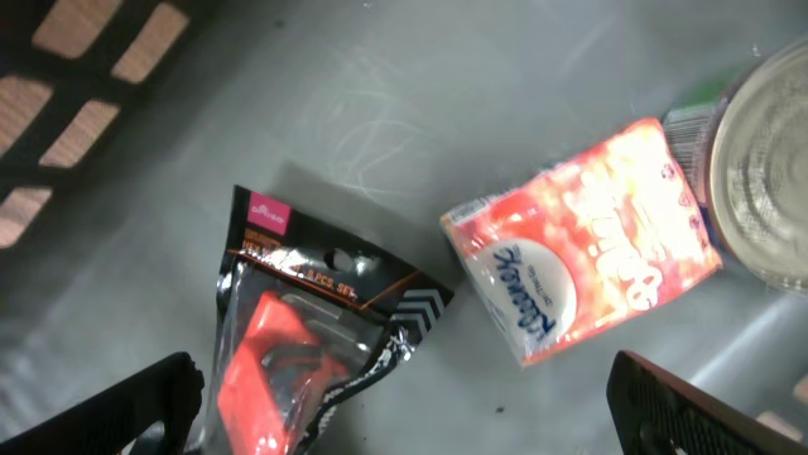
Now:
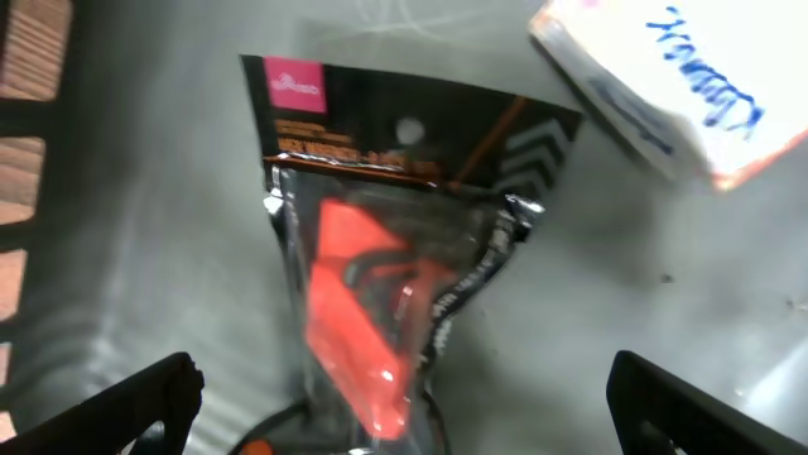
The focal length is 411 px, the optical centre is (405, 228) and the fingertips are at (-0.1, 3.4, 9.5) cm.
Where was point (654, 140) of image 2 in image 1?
[496, 320]
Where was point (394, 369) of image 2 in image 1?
[280, 440]
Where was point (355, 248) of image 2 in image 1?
[277, 337]
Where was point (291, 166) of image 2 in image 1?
[246, 261]
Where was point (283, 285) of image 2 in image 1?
[208, 347]
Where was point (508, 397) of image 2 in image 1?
out of view
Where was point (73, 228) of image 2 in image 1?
[42, 253]
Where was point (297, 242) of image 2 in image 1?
[233, 320]
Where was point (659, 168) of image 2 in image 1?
[503, 335]
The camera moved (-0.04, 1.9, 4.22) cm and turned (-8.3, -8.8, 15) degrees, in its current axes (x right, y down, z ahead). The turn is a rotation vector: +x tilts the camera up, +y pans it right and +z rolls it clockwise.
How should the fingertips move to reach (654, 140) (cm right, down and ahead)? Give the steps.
Same point in image 1: (496, 320)
Lens distortion: small
Corrected for the turn = (496, 320) rotated by (8.3, 8.8, -15) degrees = (576, 227)
Parallax in y = 227 − 140 = 87 px
Pixels from centre = 227 − 228 = -1 px
Depth = (focal length × move down − pixels from centre × move ahead) ÷ parallax = (411 × 1.9 − (-1) × 4.22) ÷ 87 = (780.9 − (-4.22)) ÷ 87 = 785.12 ÷ 87 = 9.0 cm
Right of the camera = (x − centre x) × depth ÷ focal length = (654 − 405) × 9.0 ÷ 411 = 5.5 cm
Down from the camera = (y − centre y) × depth ÷ focal length = (140 − 228) × 9.0 ÷ 411 = -1.9 cm
From the fingertips = (right, down, depth) − fingertips = (5.5, -1.9, 9.0) − (-0.1, 3.4, 9.5) = (5.6, -5.3, -0.5) cm
Between the fingers? no
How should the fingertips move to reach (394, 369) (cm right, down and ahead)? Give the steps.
Same point in image 1: (280, 440)
Lens distortion: small, but the parallax is too slight for a reliable depth
Depth ≈ 10.1 cm
Right of the camera = (x − centre x) × depth ÷ focal length = (394 − 405) × 10.1 ÷ 411 = -0.3 cm
Down from the camera = (y − centre y) × depth ÷ focal length = (369 − 228) × 10.1 ÷ 411 = 3.5 cm
From the fingertips = (right, down, depth) − fingertips = (-0.3, 3.5, 10.1) − (-0.1, 3.4, 9.5) = (-0.2, 0.1, 0.6) cm
Between the fingers? yes
